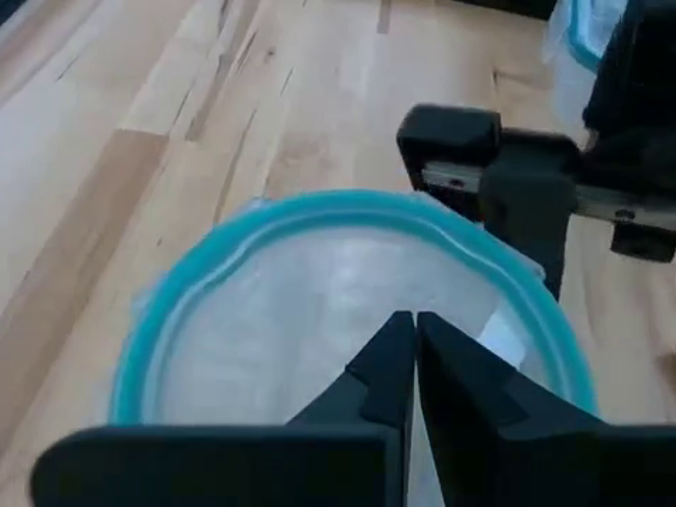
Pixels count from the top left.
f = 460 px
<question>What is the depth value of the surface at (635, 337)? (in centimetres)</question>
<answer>around 21.2 cm</answer>
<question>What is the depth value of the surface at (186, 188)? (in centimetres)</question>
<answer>around 23.2 cm</answer>
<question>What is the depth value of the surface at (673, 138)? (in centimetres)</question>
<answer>around 12.8 cm</answer>
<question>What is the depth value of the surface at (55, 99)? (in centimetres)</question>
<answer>around 25.4 cm</answer>
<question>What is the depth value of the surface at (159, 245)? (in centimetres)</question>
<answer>around 21.3 cm</answer>
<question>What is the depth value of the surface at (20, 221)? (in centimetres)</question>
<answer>around 21.2 cm</answer>
